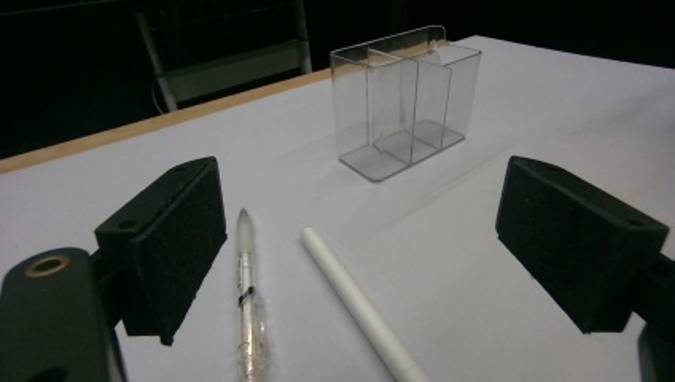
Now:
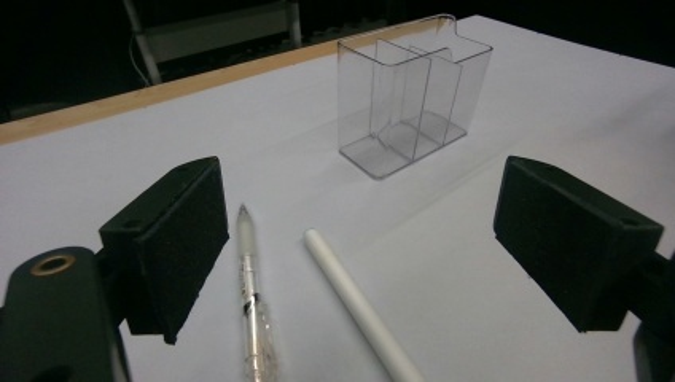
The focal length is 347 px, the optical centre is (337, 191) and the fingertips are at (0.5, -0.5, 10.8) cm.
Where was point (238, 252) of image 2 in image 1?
[236, 250]
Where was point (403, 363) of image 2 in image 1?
[397, 350]
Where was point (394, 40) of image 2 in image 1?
[385, 51]
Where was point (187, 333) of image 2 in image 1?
[183, 329]
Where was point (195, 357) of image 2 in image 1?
[189, 348]
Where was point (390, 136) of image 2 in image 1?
[387, 142]
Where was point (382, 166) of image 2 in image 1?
[381, 170]
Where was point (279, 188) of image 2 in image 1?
[279, 194]
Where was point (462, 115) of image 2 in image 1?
[457, 120]
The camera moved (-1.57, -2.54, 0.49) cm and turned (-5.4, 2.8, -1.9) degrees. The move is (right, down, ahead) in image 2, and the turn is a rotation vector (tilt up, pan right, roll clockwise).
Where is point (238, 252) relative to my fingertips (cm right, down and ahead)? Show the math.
Same point in image 1: (236, 250)
Lens distortion: small
With the camera's turn undone = (236, 250) rotated by (5.4, -2.8, 1.9) degrees = (217, 214)
Disparity in y = 214 − 252 = -38 px
Pixels from centre = 214 − 191 = 23 px
Depth = (focal length × move down − pixels from centre × move ahead) ÷ disparity = (347 × (-2.54) − 23 × 0.49) ÷ (-38) = (-881.38 − 11.27) ÷ (-38) = -892.65 ÷ (-38) = 23.5 cm
Right of the camera = (x − centre x) × depth ÷ focal length = (238 − 337) × 23.5 ÷ 347 = -6.7 cm
Down from the camera = (y − centre y) × depth ÷ focal length = (252 − 191) × 23.5 ÷ 347 = 4.1 cm
Offset = (right, down, depth) − fingertips = (-6.7, 4.1, 23.5) − (0.5, -0.5, 10.8) = (-7.2, 4.6, 12.7) cm
Between the fingers? no
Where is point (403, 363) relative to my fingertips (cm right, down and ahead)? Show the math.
Same point in image 1: (397, 350)
Lens distortion: small
With the camera's turn undone = (397, 350) rotated by (5.4, -2.8, 1.9) degrees = (373, 313)
Disparity in y = 313 − 363 = -50 px
Pixels from centre = 313 − 191 = 122 px
Depth = (focal length × move down − pixels from centre × move ahead) ÷ disparity = (347 × (-2.54) − 122 × 0.49) ÷ (-50) = (-881.38 − 59.78) ÷ (-50) = -941.16 ÷ (-50) = 18.8 cm
Right of the camera = (x − centre x) × depth ÷ focal length = (403 − 337) × 18.8 ÷ 347 = 3.6 cm
Down from the camera = (y − centre y) × depth ÷ focal length = (363 − 191) × 18.8 ÷ 347 = 9.3 cm
Offset = (right, down, depth) − fingertips = (3.6, 9.3, 18.8) − (0.5, -0.5, 10.8) = (3.1, 9.8, 8.0) cm
Between the fingers? no
